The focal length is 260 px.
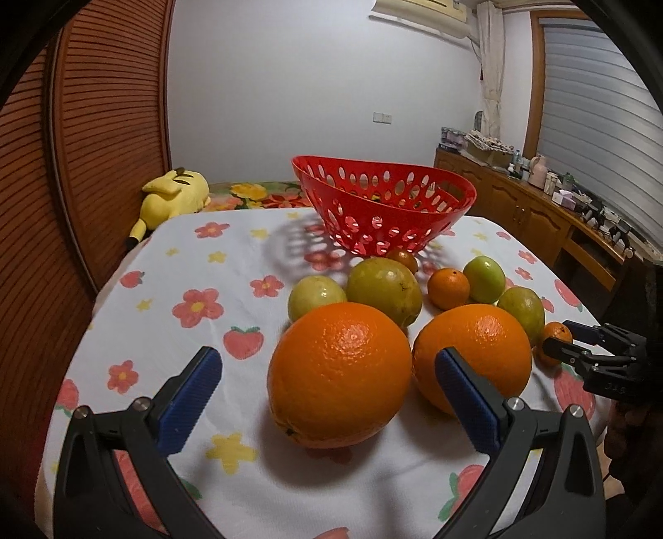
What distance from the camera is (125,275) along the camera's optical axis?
24.7 cm

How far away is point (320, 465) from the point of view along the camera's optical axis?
0.12 meters

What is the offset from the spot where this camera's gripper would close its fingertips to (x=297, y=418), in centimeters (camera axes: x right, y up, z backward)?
(-1.4, -2.9, 3.1)

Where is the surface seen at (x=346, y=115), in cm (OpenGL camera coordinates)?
(14.5, 133.8, -184.4)

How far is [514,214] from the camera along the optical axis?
1312mm

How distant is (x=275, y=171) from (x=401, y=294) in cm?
213.4

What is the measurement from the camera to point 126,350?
167 millimetres

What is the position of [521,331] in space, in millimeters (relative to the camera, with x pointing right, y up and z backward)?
(122, -36, -125)

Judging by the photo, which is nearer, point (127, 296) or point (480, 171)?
point (127, 296)

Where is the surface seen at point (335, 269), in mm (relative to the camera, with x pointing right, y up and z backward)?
(6, 6, -293)

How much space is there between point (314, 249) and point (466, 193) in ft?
0.72

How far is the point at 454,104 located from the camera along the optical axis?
1.83 meters

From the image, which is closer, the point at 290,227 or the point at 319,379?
the point at 319,379

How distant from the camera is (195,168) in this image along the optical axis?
186.9 cm

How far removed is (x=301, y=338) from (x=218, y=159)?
2.24 m

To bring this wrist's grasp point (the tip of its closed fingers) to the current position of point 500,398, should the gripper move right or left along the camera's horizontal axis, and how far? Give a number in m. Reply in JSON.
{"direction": "right", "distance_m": 0.059}

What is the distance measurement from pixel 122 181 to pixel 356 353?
3.215ft

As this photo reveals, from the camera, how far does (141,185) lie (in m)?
0.78

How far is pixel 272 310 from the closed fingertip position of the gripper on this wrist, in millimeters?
115

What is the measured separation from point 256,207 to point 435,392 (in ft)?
3.76

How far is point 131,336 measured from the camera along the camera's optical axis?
0.593ft

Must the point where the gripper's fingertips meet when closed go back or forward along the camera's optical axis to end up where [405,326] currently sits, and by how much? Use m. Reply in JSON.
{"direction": "forward", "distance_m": 0.070}

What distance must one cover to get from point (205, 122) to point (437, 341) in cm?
227.5

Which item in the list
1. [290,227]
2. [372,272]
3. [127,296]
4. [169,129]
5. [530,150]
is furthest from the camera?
[169,129]

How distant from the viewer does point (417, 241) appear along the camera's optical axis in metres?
0.28

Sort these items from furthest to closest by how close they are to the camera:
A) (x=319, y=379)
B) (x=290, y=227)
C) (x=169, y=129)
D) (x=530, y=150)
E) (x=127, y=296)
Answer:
(x=169, y=129), (x=530, y=150), (x=290, y=227), (x=127, y=296), (x=319, y=379)

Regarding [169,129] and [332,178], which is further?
[169,129]
